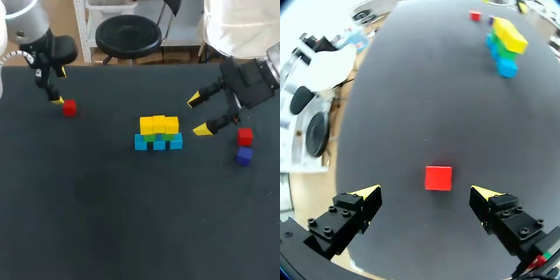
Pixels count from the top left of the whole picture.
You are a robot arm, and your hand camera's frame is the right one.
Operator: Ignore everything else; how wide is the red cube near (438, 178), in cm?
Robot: 3.4 cm.
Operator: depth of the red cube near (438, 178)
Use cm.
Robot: 14.9 cm.
